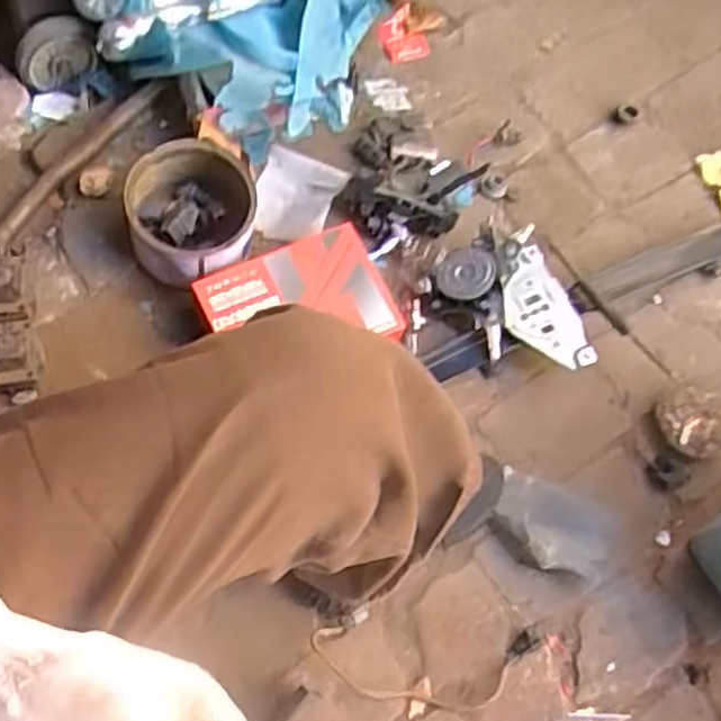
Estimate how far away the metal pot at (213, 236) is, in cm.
96.6
